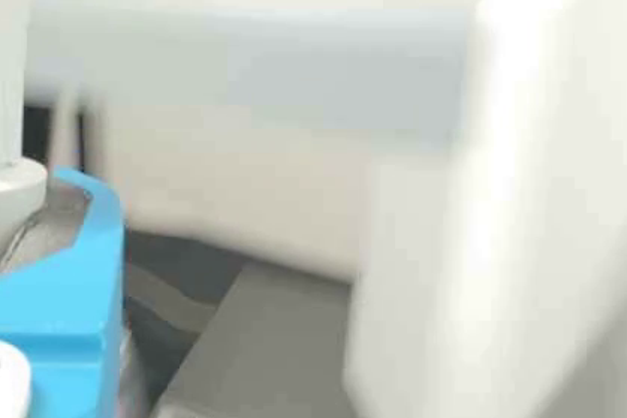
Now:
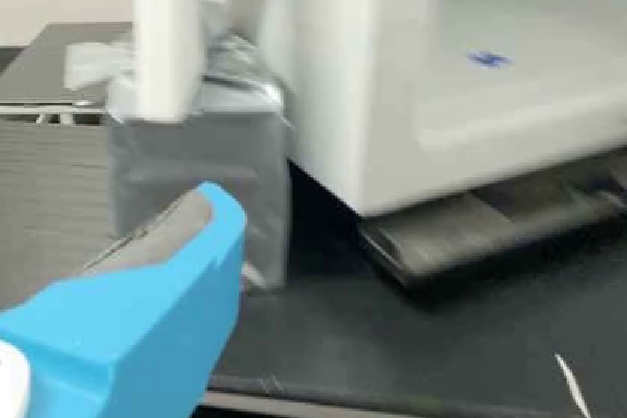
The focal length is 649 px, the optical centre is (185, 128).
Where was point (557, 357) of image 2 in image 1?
out of view
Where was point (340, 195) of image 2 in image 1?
out of view
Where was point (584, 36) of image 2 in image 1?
out of view
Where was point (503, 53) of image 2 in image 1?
out of view
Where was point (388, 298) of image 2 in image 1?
out of view
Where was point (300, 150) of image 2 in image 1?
out of view
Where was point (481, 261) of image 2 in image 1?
out of view
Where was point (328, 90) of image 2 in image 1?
out of view
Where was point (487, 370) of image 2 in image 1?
out of view
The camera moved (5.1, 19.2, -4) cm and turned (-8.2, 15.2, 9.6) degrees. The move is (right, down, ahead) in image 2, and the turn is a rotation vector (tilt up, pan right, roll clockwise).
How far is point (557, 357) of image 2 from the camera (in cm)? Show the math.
Same point in image 1: out of view, so can't triangulate
Depth by eye ≈ 33.1 cm
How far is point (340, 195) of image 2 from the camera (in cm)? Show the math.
Same point in image 1: out of view, so can't triangulate
Depth by eye ≈ 36.2 cm
